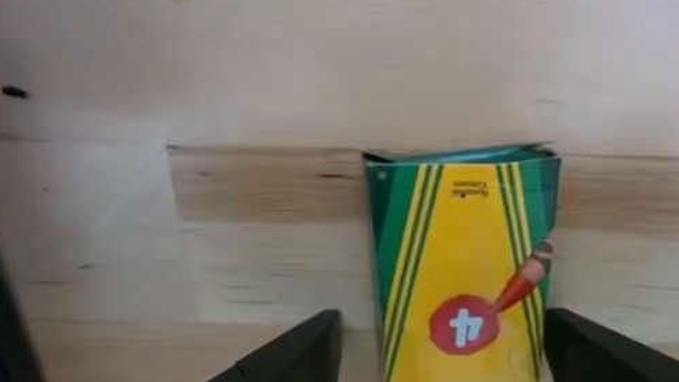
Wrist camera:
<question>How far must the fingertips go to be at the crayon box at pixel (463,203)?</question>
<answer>The gap is 37 mm.</answer>
